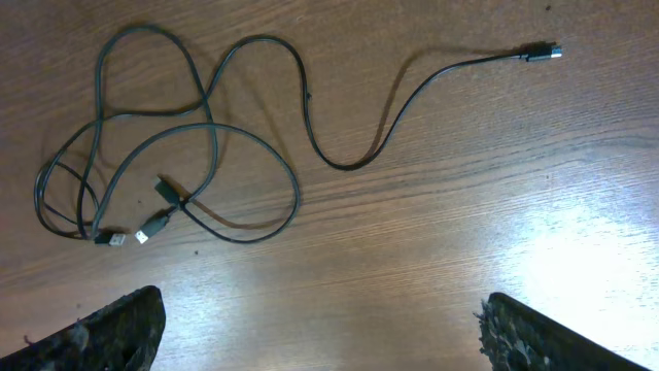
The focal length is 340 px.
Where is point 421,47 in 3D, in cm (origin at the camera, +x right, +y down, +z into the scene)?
(7.4, -10.6, 25.8)

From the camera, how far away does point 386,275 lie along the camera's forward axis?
324 mm

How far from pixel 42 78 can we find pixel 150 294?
0.342 metres

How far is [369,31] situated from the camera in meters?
0.259

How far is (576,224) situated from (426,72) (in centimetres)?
18.1

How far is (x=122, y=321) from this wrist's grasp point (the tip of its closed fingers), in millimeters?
50

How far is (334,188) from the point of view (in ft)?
0.998

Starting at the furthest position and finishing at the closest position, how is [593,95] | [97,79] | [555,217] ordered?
[97,79]
[555,217]
[593,95]

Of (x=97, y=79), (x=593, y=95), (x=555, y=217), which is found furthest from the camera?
(x=97, y=79)

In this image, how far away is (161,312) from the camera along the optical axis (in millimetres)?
94

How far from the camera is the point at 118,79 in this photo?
30.3 centimetres

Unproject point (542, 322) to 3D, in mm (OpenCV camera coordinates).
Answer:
(47, 30, 73)

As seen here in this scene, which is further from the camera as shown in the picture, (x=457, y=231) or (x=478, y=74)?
(x=457, y=231)

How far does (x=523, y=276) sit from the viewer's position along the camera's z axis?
11.94 inches

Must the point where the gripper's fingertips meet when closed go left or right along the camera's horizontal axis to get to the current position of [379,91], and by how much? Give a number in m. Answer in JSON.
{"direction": "right", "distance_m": 0.043}

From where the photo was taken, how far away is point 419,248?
1.018ft

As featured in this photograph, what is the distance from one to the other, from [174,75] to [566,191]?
1.145 feet

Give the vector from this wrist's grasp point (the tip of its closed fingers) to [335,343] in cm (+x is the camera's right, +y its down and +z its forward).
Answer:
(0.9, 13.7, 26.5)

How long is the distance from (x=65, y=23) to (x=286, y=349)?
386 millimetres

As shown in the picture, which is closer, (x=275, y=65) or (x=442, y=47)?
(x=442, y=47)

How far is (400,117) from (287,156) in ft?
0.338

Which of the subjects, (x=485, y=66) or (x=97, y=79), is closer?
(x=485, y=66)

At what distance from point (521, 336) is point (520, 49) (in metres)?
0.240

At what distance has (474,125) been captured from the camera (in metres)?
0.269

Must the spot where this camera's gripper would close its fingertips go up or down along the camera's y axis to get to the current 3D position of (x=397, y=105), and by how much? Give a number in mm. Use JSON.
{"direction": "up", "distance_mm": 100}

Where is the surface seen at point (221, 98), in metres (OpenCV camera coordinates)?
(-0.092, -0.076, 0.294)

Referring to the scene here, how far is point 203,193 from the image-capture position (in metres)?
0.327
